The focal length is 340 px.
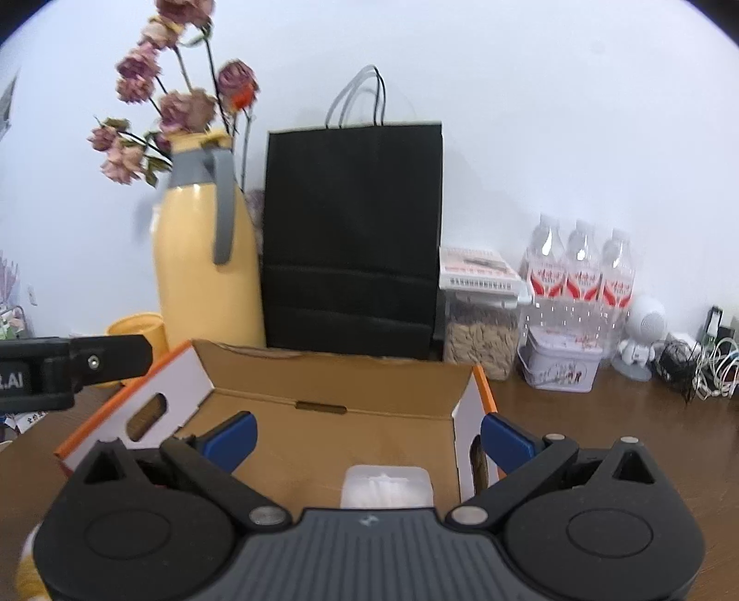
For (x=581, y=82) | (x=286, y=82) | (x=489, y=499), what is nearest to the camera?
(x=489, y=499)

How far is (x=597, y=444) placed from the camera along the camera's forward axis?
1.023 feet

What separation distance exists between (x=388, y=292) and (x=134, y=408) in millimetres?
338

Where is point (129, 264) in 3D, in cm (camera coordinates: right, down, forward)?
(-61.5, -17.8, 70.7)

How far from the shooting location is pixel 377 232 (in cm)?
43.1

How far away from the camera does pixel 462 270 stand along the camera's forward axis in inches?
15.40

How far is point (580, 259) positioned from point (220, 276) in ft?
1.648

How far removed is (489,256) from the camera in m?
0.470

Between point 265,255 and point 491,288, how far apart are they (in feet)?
1.050

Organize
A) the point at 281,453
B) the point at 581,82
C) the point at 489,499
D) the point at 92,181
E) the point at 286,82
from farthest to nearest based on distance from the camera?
1. the point at 92,181
2. the point at 286,82
3. the point at 581,82
4. the point at 281,453
5. the point at 489,499

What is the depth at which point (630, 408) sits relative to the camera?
368 mm

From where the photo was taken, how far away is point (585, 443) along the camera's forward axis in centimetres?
31.6

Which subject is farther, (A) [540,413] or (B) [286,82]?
(B) [286,82]

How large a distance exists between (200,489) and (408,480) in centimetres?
19.2

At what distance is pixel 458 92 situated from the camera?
16.70 inches

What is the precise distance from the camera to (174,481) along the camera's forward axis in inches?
2.91

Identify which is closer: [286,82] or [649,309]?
[649,309]

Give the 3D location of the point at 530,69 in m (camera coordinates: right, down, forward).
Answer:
(0.253, -0.416, 0.375)

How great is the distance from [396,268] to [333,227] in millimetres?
102

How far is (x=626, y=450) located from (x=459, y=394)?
28.4 cm

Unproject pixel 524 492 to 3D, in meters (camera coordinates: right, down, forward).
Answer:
(0.033, 0.033, 0.062)

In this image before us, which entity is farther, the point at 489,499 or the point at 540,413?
the point at 540,413

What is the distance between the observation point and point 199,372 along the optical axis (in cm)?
37.6
